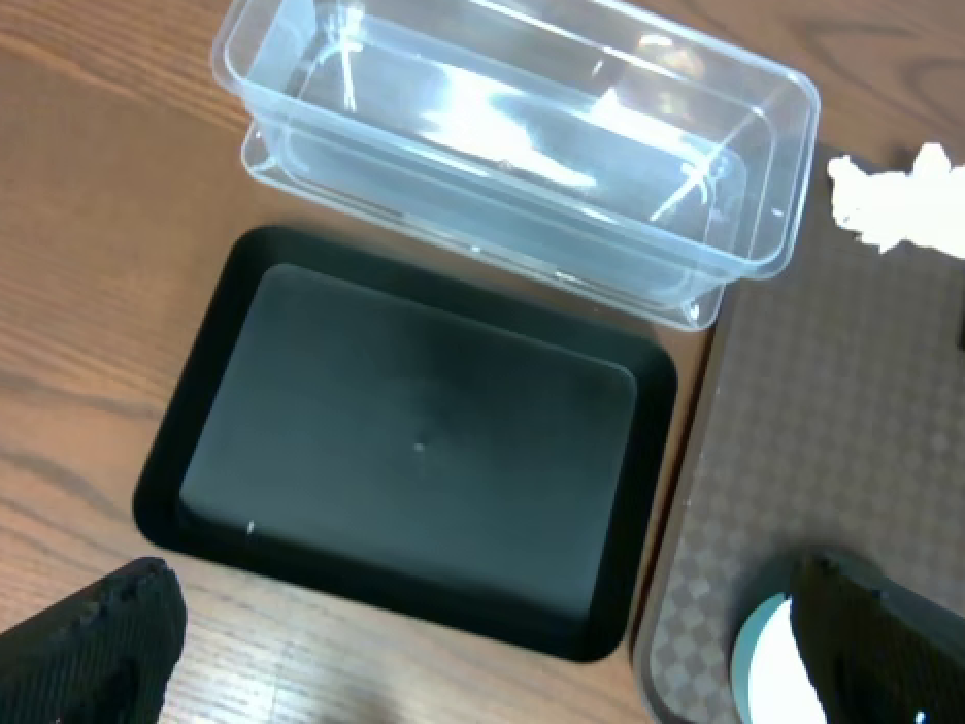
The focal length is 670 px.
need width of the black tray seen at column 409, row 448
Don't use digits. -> Twenty centimetres
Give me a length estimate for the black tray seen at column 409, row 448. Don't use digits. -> Twenty-eight centimetres
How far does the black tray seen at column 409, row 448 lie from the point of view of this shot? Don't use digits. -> Forty centimetres
